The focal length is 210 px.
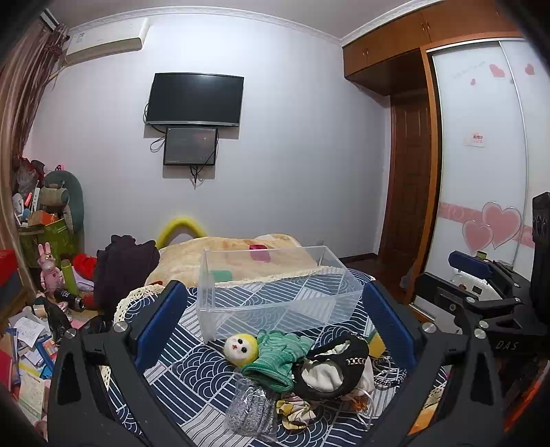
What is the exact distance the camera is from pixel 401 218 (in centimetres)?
200.7

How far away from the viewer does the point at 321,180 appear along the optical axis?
192.6 centimetres

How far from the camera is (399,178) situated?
79.42 inches

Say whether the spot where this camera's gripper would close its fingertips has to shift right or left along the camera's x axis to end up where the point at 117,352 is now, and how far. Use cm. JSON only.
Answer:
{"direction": "left", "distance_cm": 5.4}

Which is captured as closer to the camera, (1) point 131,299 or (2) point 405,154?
(1) point 131,299

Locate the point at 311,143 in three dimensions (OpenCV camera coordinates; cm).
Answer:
(33.0, -71.2, 180.5)

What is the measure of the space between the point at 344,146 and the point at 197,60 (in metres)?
1.588

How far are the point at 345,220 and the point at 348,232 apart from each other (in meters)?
0.150

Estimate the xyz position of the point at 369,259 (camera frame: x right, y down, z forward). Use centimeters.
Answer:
(113.9, 45.3, 235.4)

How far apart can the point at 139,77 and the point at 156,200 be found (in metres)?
1.045

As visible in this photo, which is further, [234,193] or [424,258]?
[234,193]

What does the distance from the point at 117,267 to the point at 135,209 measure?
36.93 inches

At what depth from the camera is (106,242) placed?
1.329 metres

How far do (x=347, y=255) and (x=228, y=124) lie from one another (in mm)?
1817

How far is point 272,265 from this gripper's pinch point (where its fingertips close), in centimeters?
30.5

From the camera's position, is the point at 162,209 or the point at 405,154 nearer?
the point at 162,209

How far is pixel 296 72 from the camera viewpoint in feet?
5.205

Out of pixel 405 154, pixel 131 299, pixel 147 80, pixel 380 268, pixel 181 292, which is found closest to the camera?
pixel 181 292

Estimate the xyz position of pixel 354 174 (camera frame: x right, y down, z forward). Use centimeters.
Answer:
(82.8, -50.2, 206.0)

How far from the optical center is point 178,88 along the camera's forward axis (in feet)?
4.035

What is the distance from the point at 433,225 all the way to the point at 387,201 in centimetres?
113.8

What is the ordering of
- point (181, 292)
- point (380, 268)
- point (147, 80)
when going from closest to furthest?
1. point (181, 292)
2. point (147, 80)
3. point (380, 268)

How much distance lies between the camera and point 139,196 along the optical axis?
1.377 m

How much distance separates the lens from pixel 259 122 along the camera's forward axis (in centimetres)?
159.3

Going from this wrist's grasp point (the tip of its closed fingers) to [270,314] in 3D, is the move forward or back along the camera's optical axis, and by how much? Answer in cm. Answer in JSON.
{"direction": "forward", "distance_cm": 14.2}

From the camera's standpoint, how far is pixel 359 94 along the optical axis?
6.147 ft

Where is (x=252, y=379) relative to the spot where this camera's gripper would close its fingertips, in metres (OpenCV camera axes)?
(-0.025, 0.138, 0.053)
